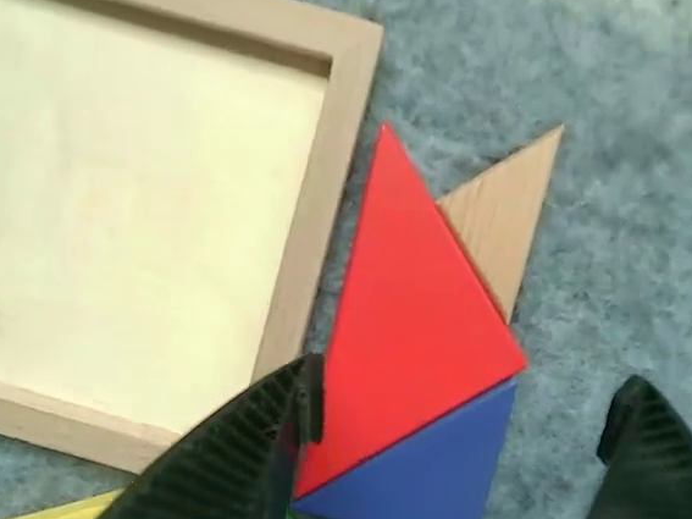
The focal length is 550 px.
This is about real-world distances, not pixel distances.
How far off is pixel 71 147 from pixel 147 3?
40mm

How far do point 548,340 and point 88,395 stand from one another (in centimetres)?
11.9

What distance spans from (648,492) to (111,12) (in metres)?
0.148

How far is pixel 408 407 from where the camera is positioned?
13.2 centimetres

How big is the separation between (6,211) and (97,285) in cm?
2.9

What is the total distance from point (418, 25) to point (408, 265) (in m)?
0.058

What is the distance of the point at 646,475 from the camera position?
86 mm

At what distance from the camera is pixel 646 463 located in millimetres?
89

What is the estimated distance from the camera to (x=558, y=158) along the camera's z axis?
134 millimetres

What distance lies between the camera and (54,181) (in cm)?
14.0

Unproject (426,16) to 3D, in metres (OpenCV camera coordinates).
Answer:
(0.019, -0.059, 0.134)

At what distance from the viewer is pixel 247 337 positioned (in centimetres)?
14.1

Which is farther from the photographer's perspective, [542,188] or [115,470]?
[115,470]

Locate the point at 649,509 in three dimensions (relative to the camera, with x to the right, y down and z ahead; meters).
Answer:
(0.044, 0.037, 0.079)

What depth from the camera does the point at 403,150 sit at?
129mm

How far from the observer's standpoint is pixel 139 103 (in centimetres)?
13.7

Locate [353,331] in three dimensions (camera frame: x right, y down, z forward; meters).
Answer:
(0.002, 0.017, 0.132)

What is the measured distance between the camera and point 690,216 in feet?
0.438

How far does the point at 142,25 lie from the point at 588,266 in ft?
0.406
